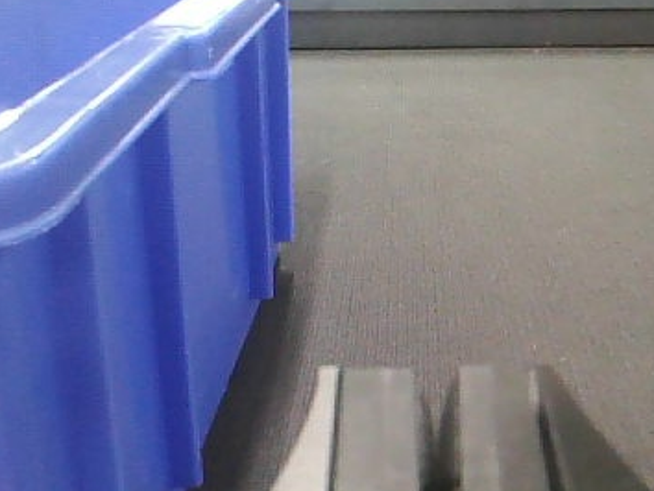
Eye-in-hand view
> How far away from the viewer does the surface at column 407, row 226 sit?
559 mm
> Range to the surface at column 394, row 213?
579 mm
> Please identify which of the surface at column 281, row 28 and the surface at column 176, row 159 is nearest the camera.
the surface at column 176, row 159
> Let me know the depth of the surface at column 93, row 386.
237 mm
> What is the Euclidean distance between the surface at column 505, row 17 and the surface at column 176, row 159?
745 mm
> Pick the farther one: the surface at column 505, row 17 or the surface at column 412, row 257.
the surface at column 505, row 17
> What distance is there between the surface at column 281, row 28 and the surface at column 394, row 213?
172 mm
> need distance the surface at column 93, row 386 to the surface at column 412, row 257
301 mm
